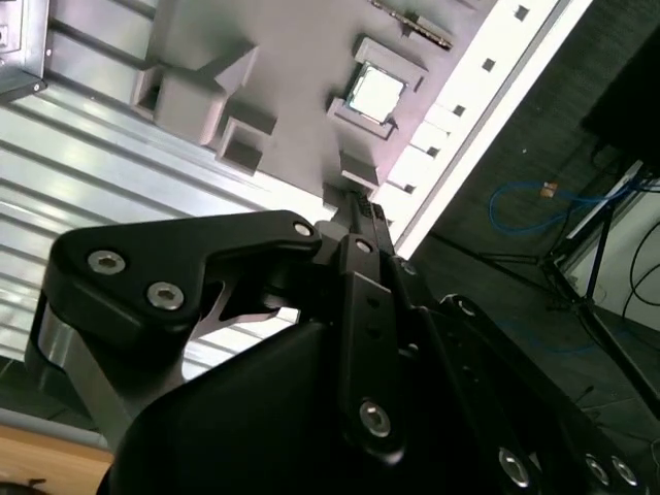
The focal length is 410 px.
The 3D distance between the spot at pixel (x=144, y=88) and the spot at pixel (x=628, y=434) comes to 263.4cm.
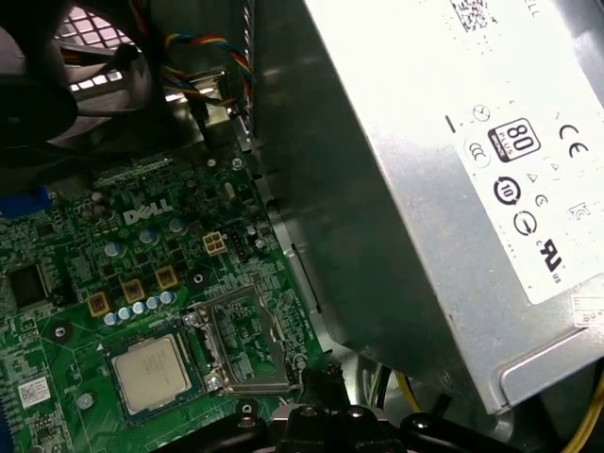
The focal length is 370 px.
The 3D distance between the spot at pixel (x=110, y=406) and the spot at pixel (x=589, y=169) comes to 22.3cm.
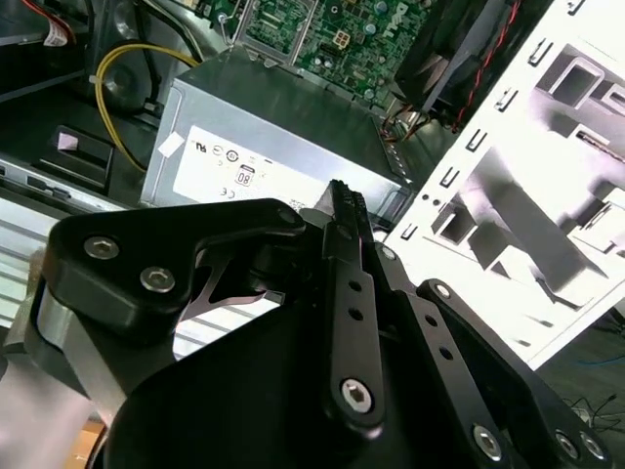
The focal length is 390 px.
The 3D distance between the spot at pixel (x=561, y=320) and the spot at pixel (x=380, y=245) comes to 46.7cm.
